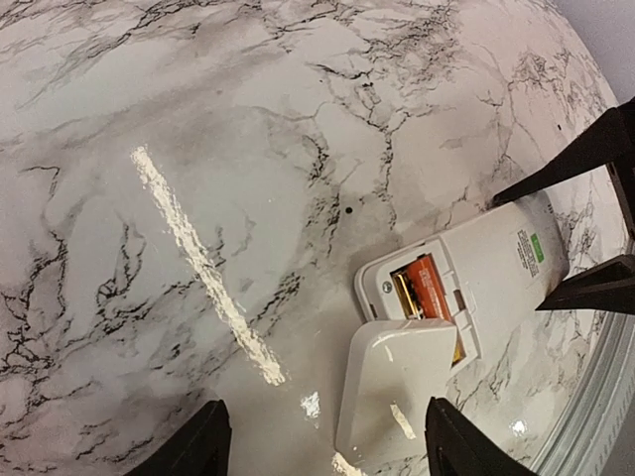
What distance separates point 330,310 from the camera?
0.390ft

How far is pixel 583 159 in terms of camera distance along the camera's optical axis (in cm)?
11.4

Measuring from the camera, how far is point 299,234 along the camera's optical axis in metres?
0.120

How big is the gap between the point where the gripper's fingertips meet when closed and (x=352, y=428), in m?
0.011

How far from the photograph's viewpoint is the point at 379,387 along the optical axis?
9.8cm

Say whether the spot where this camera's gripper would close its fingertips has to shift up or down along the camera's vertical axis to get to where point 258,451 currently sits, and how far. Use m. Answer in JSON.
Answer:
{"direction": "down", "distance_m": 0.017}

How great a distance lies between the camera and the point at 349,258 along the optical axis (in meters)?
0.126

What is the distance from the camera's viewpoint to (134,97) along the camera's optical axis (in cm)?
10.5

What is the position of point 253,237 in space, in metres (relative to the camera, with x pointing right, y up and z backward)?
(-0.024, 0.003, -0.113)

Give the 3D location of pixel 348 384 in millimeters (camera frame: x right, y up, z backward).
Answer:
(8, -45, -102)

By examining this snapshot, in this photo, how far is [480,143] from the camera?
0.567 ft

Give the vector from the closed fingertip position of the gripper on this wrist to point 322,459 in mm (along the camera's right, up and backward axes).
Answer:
(-1, -25, -13)

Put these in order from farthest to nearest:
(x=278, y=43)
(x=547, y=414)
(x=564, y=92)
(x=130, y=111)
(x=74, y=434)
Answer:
(x=564, y=92), (x=547, y=414), (x=278, y=43), (x=130, y=111), (x=74, y=434)

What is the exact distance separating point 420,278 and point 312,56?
110 millimetres

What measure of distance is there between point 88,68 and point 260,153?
8.2 cm

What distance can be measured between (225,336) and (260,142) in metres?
0.071

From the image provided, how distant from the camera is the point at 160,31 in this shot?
11.3cm

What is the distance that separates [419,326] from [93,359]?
0.348ft

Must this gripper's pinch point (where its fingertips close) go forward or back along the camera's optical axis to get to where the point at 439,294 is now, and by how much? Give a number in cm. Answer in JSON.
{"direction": "forward", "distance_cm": 2.5}

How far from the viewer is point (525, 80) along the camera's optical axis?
0.732 feet

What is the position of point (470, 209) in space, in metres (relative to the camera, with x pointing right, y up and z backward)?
(0.074, 0.018, -0.157)

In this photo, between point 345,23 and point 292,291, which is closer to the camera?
point 292,291

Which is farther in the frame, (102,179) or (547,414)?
(547,414)

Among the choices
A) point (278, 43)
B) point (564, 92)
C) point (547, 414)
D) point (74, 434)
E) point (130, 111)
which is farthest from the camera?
point (564, 92)

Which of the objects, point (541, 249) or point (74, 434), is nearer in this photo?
point (74, 434)

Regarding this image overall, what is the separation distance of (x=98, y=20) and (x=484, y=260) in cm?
20.1

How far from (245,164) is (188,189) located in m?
0.023
